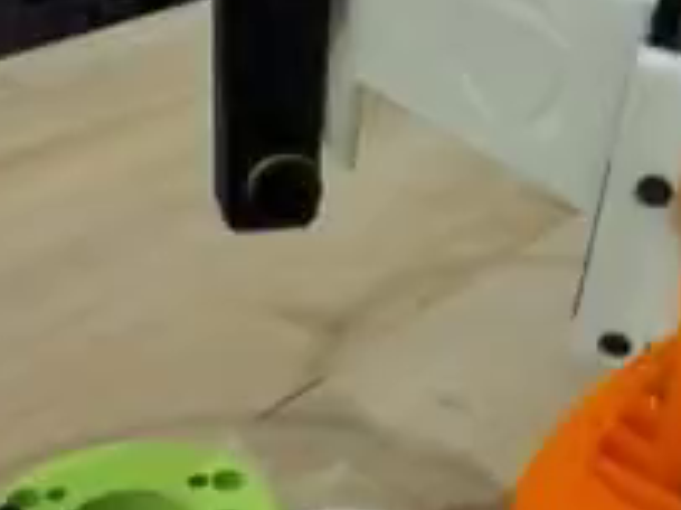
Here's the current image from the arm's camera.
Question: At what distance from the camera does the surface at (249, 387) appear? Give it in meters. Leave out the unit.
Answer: 0.449

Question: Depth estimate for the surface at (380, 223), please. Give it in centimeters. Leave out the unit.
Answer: 55.0

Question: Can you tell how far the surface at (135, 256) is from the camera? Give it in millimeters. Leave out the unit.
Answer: 529

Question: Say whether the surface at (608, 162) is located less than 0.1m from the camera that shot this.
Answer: no

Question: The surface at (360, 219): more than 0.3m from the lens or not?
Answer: yes

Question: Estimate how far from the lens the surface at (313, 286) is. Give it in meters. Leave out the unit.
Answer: 0.505

